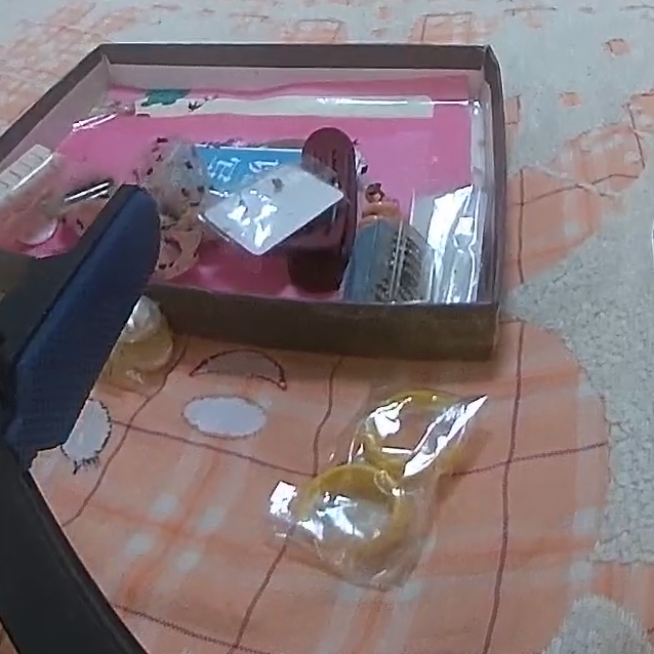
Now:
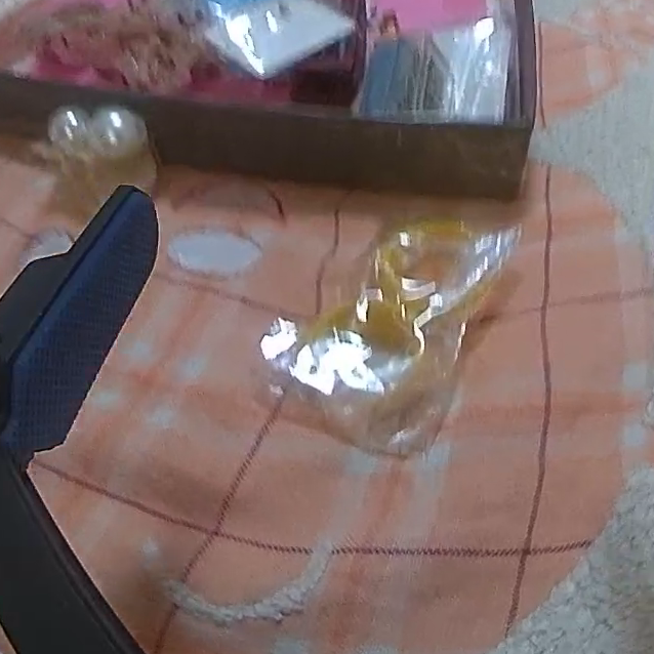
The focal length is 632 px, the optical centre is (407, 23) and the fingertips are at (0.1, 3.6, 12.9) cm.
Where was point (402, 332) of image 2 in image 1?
[381, 492]
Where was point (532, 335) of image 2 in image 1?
[496, 488]
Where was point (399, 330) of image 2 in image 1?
[379, 490]
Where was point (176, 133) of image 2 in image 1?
[187, 311]
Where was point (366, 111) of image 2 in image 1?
[350, 295]
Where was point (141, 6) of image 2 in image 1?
[147, 181]
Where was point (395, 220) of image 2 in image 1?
[380, 387]
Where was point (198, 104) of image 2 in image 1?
[205, 290]
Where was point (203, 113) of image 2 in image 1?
[210, 297]
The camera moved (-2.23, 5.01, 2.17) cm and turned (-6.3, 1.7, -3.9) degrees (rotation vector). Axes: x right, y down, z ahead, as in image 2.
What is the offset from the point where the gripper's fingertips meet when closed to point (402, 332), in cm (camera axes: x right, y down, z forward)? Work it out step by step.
In image 1: (381, 492)
Lens distortion: too large to triangulate
Estimated depth ≈ 16.6 cm
Right of the camera ≈ -0.1 cm
Down from the camera ≈ 8.9 cm
From the fingertips = (right, down, depth) − fingertips = (-0.1, 8.9, 16.6) − (0.1, 3.6, 12.9) = (-0.2, 5.3, 3.7) cm
Would closing now pinch that exact spot? no
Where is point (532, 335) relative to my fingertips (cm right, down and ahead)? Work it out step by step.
In image 1: (496, 488)
Lens distortion: significant, but it mostly cancels in the depth
With the camera's turn undone = (496, 488) rotated by (6.3, -1.7, 3.9) degrees = (444, 391)
Disparity in x = 444 − 532 = -88 px
Pixels from centre = 444 − 407 = 37 px
Depth = (focal length × move right − pixels from centre × move ahead) / disparity = (632 × (-2.23) − 37 × 2.17) / (-88) = (-1409.36 − 80.29) / (-88) = -1489.65 / (-88) = 16.9 cm
Right of the camera ≈ 3.7 cm
Down from the camera ≈ 9.3 cm
From the fingertips = (right, down, depth) − fingertips = (3.7, 9.3, 16.9) − (0.1, 3.6, 12.9) = (3.6, 5.7, 4.0) cm
Would closing now pinch that exact spot? no
